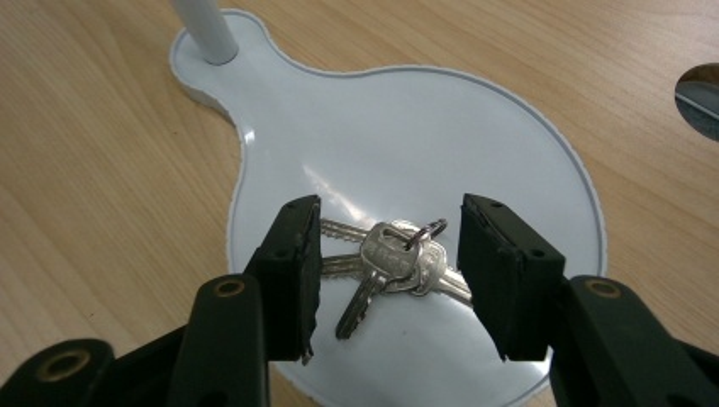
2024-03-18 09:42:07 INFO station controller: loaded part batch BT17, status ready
Compute the norm of the vector from the spot at (x=89, y=31) to the white stand at (x=382, y=128). I need it in centimetres. Leave out the unit.
20.9

How far is the spot at (x=675, y=270) from me, looking through this camera in centimetres? Leave out the unit.
16.4

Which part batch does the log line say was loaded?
The log line says part batch BT17 was loaded.

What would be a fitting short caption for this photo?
Gripper reaching for a bunch of keys

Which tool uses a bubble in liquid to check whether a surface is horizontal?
A spirit level

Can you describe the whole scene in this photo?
Two black gripper fingers are positioned on either side of a bunch of silver metal keys. The keys lie on a smooth, rounded white base with a white post rising from its narrow end. The base sits on a light wood-grain surface, with a dark round opening at the right edge.

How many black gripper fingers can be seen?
Two

